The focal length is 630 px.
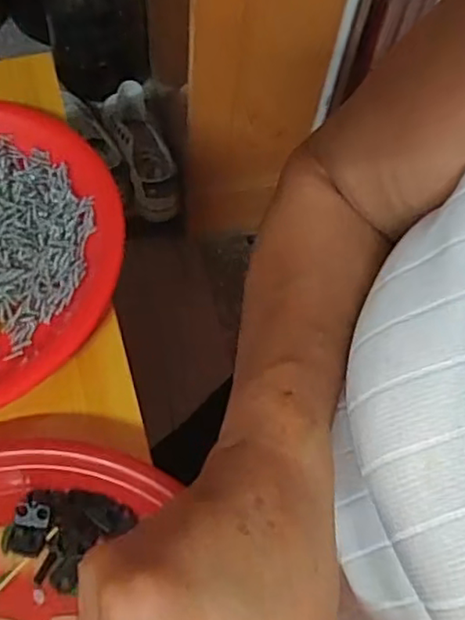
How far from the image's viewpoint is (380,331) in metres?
0.24

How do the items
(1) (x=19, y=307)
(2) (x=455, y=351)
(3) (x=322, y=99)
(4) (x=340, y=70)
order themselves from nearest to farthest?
(2) (x=455, y=351) < (1) (x=19, y=307) < (4) (x=340, y=70) < (3) (x=322, y=99)

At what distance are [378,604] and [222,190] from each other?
27.62 inches

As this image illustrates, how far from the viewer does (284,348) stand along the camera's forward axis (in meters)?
0.26

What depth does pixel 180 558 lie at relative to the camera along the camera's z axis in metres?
0.18

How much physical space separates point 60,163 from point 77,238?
0.06 m

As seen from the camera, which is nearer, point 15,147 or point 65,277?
point 65,277

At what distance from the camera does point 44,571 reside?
295 mm

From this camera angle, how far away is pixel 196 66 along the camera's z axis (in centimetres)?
68.7

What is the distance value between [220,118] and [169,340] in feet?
0.98

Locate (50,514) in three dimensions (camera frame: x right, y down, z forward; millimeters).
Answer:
(-90, 99, 305)

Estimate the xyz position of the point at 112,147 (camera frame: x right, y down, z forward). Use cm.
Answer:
(-18.2, -24.5, 90.8)

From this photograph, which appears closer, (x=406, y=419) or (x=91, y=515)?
(x=406, y=419)

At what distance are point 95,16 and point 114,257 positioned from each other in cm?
76.9

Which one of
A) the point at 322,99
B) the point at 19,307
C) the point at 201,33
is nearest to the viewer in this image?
the point at 19,307

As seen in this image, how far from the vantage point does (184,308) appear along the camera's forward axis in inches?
34.35

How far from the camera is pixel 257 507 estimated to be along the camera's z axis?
195 millimetres

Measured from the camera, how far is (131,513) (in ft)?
1.03

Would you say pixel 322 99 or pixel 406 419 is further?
pixel 322 99

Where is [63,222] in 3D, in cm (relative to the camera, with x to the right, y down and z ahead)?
(-10.7, -5.5, 38.0)

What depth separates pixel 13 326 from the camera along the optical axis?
13.74 inches

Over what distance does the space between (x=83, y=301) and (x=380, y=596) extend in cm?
20.4

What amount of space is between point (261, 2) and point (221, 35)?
0.171 ft
